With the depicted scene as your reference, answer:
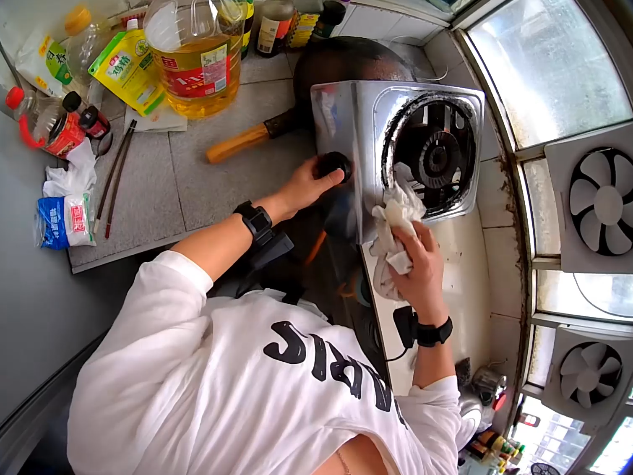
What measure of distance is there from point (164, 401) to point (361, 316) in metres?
0.68

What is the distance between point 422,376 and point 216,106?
0.63m

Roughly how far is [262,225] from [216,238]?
0.07 m

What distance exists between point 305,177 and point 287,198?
0.161ft

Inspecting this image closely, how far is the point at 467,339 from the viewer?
86.0 centimetres

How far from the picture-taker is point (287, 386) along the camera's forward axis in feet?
0.62

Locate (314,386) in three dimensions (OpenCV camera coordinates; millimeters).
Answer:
(-1, 135, 205)

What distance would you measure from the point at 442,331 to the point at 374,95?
0.37m

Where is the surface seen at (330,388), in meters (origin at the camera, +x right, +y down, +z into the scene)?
(0.014, 0.142, 0.212)

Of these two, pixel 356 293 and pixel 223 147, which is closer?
pixel 223 147

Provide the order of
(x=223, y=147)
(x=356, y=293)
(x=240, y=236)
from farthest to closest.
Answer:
1. (x=356, y=293)
2. (x=223, y=147)
3. (x=240, y=236)

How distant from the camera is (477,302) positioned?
2.569ft

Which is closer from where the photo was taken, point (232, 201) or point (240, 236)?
point (240, 236)

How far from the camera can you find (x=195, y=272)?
278 mm

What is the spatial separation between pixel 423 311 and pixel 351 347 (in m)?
0.12

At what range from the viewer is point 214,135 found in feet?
1.50

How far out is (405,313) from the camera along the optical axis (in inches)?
15.09

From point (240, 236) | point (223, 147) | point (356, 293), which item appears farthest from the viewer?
point (356, 293)

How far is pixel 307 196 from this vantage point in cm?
38.8

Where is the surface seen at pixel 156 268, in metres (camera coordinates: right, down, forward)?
(-0.181, 0.036, 0.249)

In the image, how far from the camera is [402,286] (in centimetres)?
36.6

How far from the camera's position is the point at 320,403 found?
0.19m
